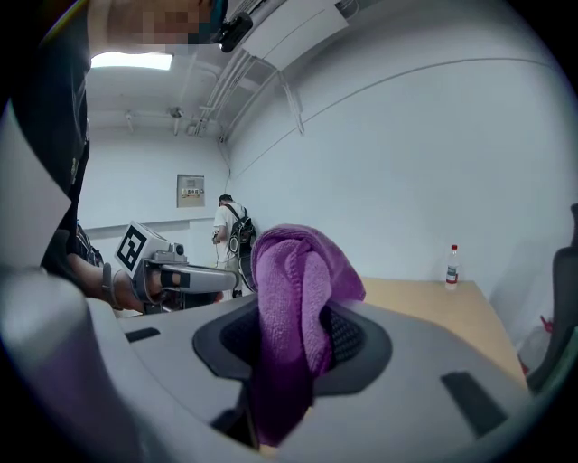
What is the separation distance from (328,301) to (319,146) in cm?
123.5

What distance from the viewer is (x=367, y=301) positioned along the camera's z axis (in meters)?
0.590

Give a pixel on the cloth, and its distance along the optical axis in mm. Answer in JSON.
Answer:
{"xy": [288, 289], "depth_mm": 84}

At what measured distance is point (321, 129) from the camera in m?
1.007

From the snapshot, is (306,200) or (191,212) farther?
(191,212)

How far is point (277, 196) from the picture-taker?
1486 mm

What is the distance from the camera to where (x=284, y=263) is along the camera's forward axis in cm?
9.7

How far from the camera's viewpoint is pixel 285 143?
131.8cm

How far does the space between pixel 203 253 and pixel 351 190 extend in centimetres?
233.1

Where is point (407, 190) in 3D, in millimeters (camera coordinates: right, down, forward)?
(686, -217, 643)

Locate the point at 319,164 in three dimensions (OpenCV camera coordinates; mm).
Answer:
(232, -529, 1068)

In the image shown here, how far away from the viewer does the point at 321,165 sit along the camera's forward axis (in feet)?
3.473

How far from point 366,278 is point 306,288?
99.3cm

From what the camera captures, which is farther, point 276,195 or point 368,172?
point 276,195

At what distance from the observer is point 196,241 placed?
1977 mm

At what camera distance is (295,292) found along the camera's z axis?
8.5 centimetres

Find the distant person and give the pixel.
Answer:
[228,238]

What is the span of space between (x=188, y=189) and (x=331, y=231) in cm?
232.7
